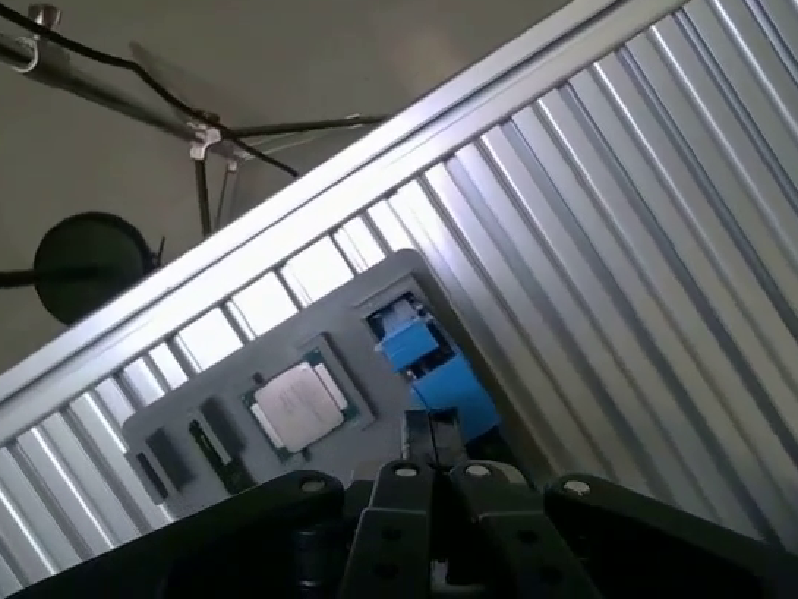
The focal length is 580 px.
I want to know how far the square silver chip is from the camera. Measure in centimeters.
32.3
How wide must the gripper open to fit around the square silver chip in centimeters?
4.3
